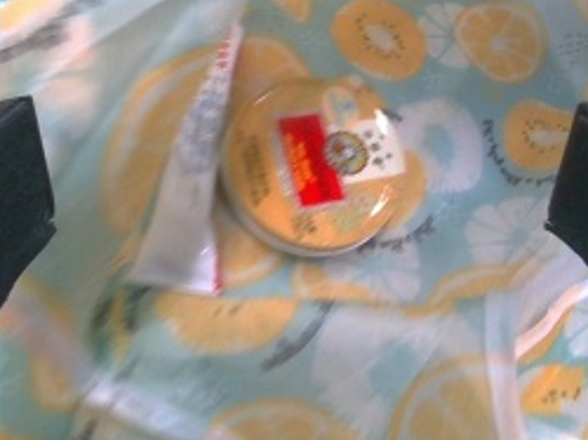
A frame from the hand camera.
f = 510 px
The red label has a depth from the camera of 0.195 meters.
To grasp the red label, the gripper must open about 0.015 meters.
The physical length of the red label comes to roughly 0.034 meters.
